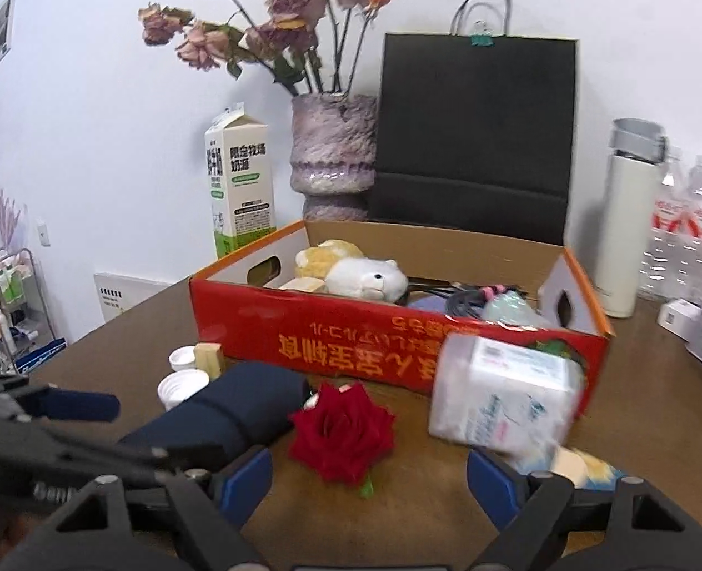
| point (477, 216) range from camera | 0.50m |
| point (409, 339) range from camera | 0.27m |
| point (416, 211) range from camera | 0.53m |
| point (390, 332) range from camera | 0.28m |
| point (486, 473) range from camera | 0.11m |
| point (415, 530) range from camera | 0.18m |
